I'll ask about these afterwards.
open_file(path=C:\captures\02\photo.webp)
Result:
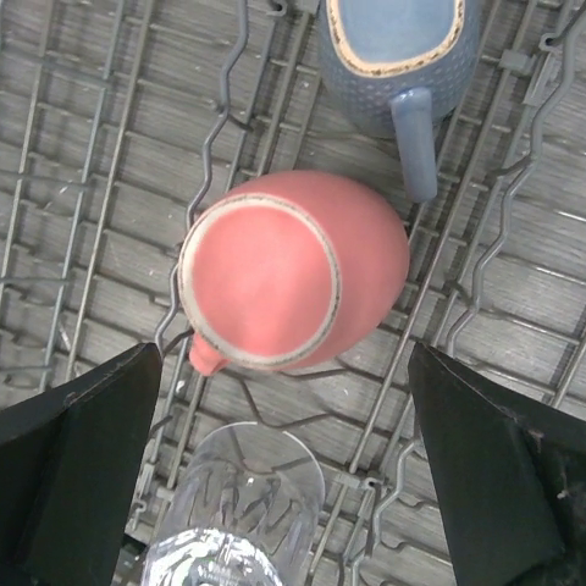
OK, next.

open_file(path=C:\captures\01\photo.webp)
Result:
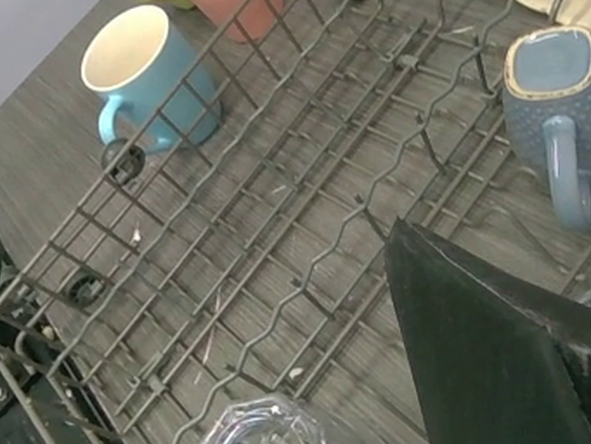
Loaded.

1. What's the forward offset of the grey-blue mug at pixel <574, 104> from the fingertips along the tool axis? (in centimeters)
14.1 centimeters in the pointing direction.
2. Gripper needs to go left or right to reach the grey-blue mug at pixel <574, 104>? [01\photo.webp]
Easy: right.
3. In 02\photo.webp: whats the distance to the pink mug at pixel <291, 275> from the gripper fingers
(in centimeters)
Distance is 2.5 centimeters.
